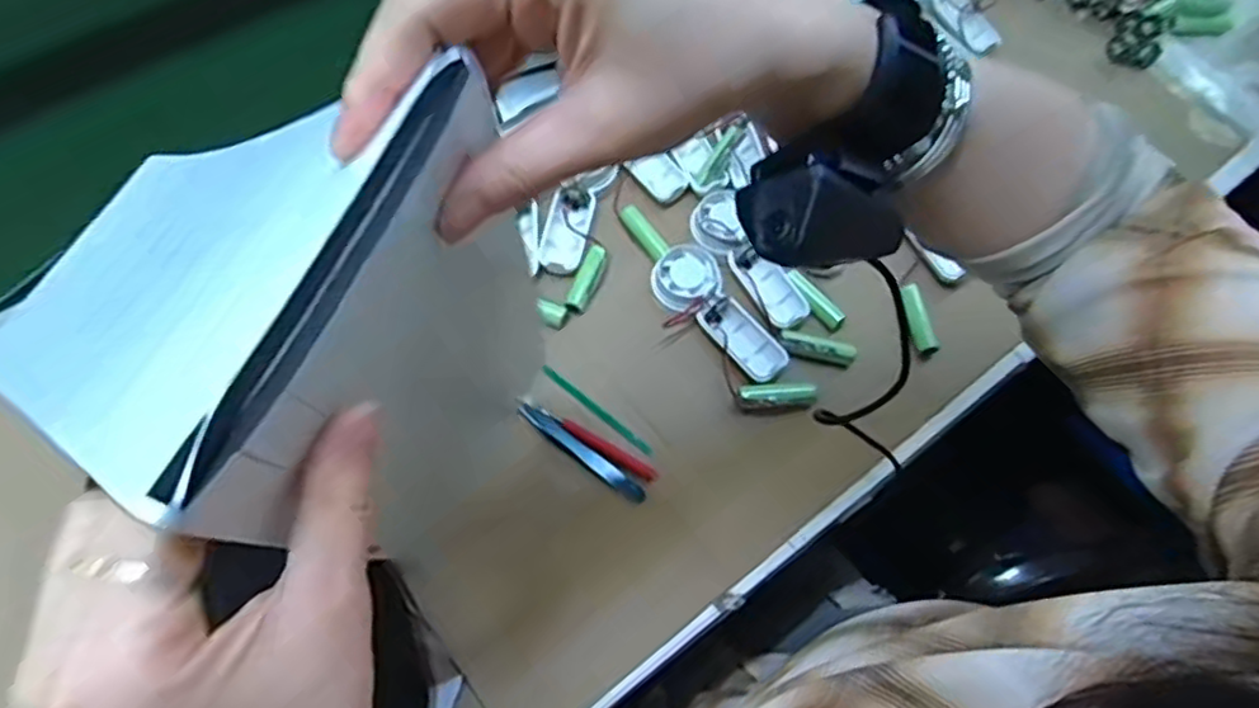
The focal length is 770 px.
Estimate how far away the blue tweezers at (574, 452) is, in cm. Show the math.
Edge pixels: (520, 405), (645, 499)
True size across the view ≈ 9.9 cm
Apparent size = √((645 − 520)² + (499 − 405)²) = 156 px
Depth = focal length × true size ÷ apparent size = 770 × 9.9 ÷ 156 = 48.9 cm
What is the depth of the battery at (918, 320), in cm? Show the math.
Edge pixels: (903, 285), (930, 355)
True size across the view ≈ 5.2 cm
Apparent size = √((930 − 903)² + (355 − 285)²) = 75 px
Depth = focal length × true size ÷ apparent size = 770 × 5.2 ÷ 75 = 53.4 cm
